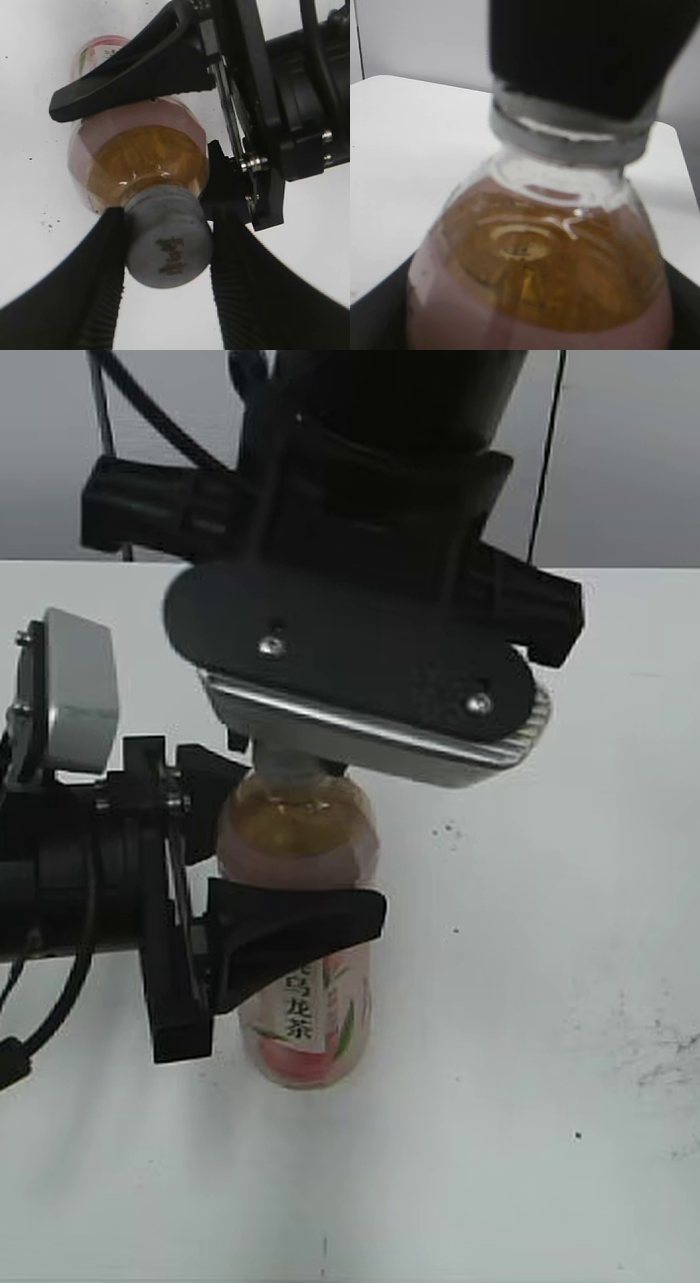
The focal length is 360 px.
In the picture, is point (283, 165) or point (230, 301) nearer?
point (230, 301)

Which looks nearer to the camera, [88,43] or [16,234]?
[88,43]

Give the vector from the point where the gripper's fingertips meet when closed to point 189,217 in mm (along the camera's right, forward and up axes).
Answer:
(6, -12, 8)

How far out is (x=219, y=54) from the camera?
0.146 metres

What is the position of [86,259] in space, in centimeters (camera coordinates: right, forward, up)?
(-2.1, 8.7, -2.0)

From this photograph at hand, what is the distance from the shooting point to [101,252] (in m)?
0.089

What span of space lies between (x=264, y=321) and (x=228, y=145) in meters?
0.302

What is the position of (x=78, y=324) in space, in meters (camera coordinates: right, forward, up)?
(-0.016, 0.063, -0.026)

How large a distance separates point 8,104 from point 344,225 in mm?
407

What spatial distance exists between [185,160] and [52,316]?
8.5cm

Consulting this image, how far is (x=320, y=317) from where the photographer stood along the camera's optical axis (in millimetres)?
65

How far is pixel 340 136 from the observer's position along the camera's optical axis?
0.452 feet

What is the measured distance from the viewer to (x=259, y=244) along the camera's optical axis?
0.309 ft

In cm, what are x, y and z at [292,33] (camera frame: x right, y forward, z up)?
(5.0, 15.1, 6.0)

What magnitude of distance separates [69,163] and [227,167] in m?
0.087

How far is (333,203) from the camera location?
1.428 feet

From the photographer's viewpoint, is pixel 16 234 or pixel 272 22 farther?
pixel 16 234

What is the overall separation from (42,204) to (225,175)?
21.0 cm

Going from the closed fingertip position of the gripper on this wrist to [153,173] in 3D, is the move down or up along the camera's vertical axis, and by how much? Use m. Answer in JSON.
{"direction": "up", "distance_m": 0.021}

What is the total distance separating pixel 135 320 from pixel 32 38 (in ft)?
1.110

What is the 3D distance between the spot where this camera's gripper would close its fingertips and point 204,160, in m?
0.043

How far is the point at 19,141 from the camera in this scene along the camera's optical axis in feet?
0.992

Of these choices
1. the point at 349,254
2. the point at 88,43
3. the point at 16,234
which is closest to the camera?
the point at 88,43

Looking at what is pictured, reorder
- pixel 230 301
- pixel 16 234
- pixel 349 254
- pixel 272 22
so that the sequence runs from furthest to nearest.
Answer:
pixel 349 254
pixel 16 234
pixel 272 22
pixel 230 301

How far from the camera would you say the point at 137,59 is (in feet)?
0.494

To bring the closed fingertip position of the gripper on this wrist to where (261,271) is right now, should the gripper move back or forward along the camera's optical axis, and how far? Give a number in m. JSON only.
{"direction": "back", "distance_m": 0.040}

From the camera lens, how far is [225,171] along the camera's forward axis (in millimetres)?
197
